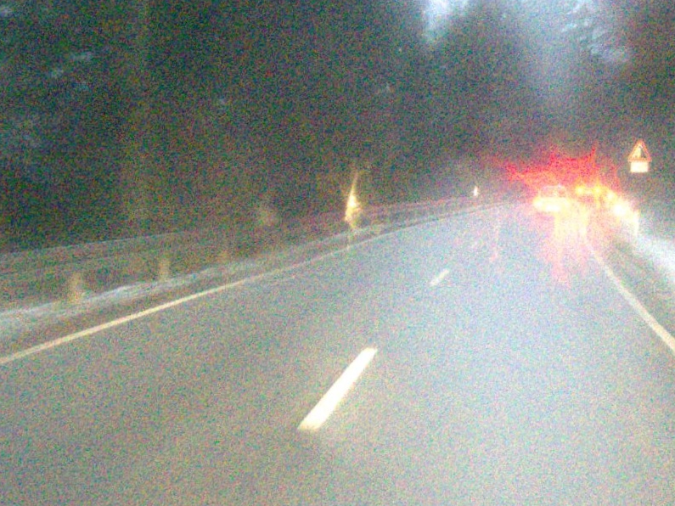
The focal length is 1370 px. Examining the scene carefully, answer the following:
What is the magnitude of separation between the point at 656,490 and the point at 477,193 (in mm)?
72970

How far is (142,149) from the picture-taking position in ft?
82.8

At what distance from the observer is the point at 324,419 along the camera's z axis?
8992 millimetres

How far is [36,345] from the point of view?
12.9 m

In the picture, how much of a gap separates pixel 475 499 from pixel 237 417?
8.63 feet

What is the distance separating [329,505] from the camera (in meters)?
6.75

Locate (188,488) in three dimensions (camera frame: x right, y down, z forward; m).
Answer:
(-0.73, 1.11, 7.03)

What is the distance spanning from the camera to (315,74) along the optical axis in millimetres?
47928

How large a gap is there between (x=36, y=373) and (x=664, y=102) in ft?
119

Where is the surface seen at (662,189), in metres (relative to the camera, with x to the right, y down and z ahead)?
(10.71, -1.97, 44.40)

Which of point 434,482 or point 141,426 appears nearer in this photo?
point 434,482

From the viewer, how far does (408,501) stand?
22.4ft

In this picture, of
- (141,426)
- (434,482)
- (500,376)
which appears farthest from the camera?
(500,376)

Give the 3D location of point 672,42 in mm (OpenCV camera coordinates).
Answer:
(10956, -6573, 43878)

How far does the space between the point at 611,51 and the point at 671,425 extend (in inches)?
1464

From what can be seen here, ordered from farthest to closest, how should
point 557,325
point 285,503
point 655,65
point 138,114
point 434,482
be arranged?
point 655,65 > point 138,114 > point 557,325 > point 434,482 > point 285,503

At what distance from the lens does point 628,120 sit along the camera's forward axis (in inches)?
1752

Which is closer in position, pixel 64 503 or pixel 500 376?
pixel 64 503

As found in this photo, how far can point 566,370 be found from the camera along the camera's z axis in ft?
36.4

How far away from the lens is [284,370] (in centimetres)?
1121

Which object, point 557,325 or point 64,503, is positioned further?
point 557,325

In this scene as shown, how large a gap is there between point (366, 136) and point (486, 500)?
5614 cm

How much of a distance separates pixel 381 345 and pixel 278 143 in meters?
33.5
